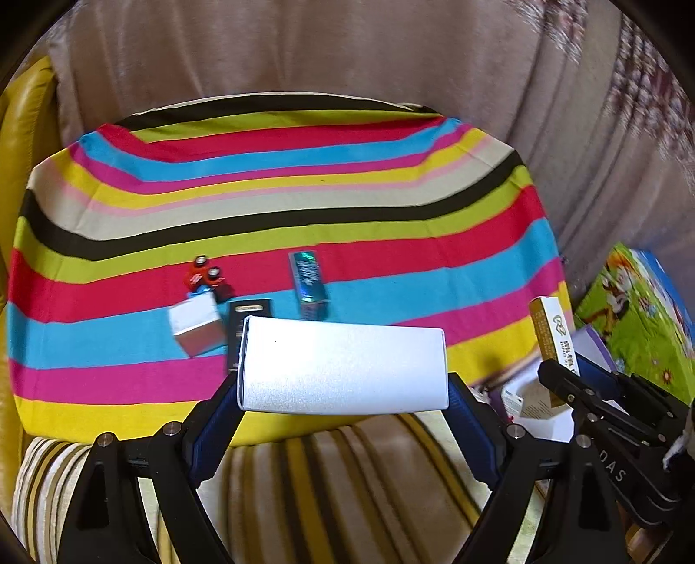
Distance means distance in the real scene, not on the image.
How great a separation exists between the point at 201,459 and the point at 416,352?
8.7 centimetres

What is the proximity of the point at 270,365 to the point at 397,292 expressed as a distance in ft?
0.743

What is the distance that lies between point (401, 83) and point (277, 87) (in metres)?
0.300

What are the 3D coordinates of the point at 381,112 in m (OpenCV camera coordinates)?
(0.089, -0.438, 0.509)

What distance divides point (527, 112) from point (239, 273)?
27.34 inches

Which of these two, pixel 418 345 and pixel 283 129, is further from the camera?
pixel 283 129

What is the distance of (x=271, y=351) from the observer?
9.4 centimetres

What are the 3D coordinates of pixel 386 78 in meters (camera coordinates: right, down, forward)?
(0.105, -0.536, 0.476)

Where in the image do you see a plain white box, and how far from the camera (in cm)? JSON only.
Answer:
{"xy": [343, 367], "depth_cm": 9.7}

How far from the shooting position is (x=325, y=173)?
47.7 centimetres

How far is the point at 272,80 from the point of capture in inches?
16.43

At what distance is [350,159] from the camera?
51.4 cm

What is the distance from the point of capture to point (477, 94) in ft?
1.399

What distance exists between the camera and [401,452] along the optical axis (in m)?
0.149

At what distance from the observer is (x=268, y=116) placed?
0.469m

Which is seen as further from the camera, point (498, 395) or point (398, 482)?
point (498, 395)

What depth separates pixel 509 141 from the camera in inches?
18.48

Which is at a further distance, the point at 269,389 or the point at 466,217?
the point at 466,217
